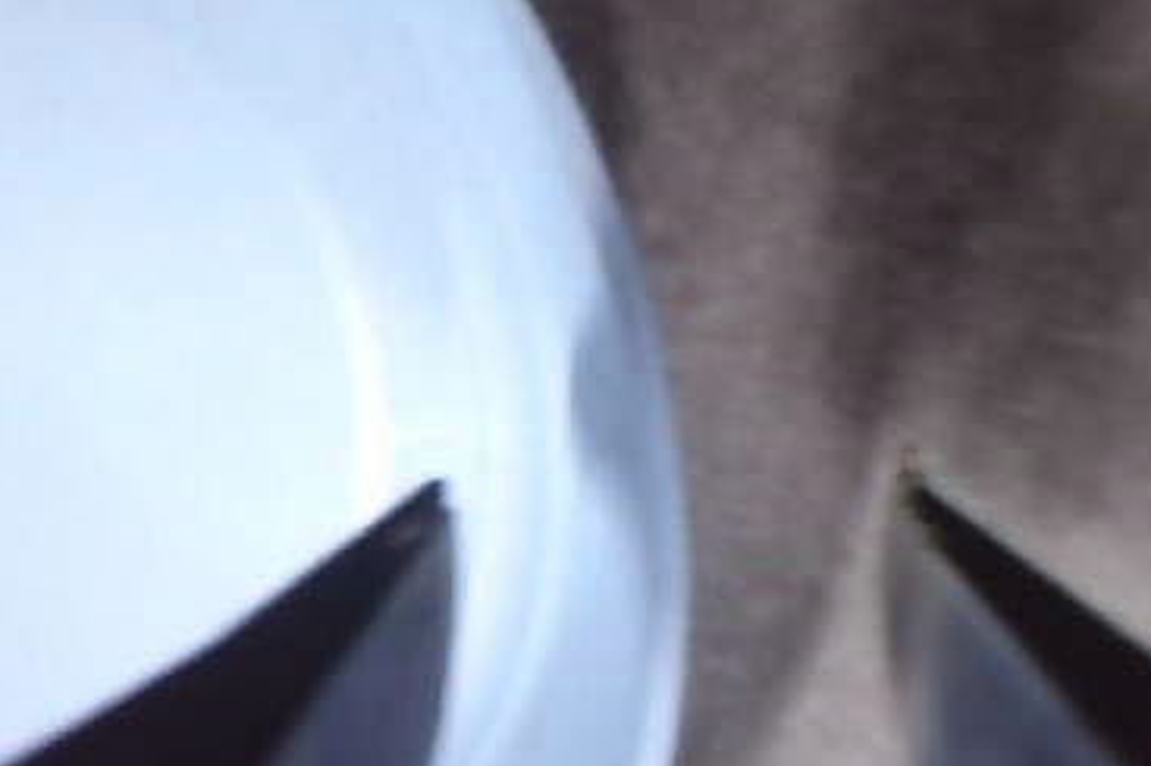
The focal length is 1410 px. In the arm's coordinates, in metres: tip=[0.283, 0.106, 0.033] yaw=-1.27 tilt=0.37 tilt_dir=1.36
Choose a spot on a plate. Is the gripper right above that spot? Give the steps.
Plate: pixel (133, 208)
Spot straight below the gripper: (757, 486)
Offset right in the picture ≈ -0.074 m
Offset up in the picture ≈ 0.025 m
Picture right, in the arm's axes = (cos(yaw), sin(yaw)) = (cos(-1.27), sin(-1.27)) = (0.296, -0.955)
Picture up, in the arm's axes = (-sin(yaw), cos(yaw)) = (0.955, 0.296)
Move = offset right * picture right + offset up * picture up = -0.074 * (0.296, -0.955) + 0.025 * (0.955, 0.296) = (0.002, 0.078) m
Target = tip + move = (0.283, 0.106) + (0.002, 0.078) = (0.285, 0.184) m
Length of the move = sqrt(0.002^2 + 0.078^2) = 0.078 m
Lined up (within 0.02 m)? 0.078 >= 0.02, so no
